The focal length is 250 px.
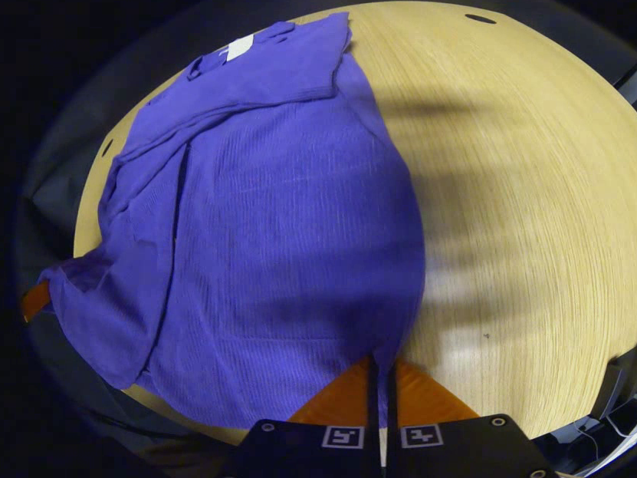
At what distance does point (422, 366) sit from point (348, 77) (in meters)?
0.235

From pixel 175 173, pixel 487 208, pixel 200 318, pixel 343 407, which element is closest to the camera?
pixel 343 407

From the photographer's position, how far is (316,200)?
0.139 metres

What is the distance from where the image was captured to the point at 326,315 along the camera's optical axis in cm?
12.5

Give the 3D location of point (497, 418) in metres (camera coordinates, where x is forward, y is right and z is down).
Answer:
(0.044, 0.057, 0.070)

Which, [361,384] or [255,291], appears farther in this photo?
[255,291]

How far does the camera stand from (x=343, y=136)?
14.3cm

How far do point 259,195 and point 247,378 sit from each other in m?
0.132

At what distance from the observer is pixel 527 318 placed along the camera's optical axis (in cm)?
9.8

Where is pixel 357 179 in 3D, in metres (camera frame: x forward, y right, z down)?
(0.135, 0.021, -0.038)

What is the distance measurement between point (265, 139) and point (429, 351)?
18.8 cm

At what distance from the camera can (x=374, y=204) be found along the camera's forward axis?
130mm

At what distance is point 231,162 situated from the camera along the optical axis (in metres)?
0.163

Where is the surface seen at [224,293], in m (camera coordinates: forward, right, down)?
(0.146, -0.061, 0.037)

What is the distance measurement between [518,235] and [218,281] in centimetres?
18.9

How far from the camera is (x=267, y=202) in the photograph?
149 millimetres

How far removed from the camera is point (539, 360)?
0.288 feet

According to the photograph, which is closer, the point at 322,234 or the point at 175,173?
the point at 322,234

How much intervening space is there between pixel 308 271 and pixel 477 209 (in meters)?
0.105

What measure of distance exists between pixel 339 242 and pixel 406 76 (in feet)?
0.554

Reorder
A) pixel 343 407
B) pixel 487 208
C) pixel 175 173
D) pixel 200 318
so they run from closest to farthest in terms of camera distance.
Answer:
pixel 343 407
pixel 487 208
pixel 200 318
pixel 175 173

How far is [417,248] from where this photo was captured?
122mm

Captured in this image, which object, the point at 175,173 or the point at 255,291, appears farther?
the point at 175,173
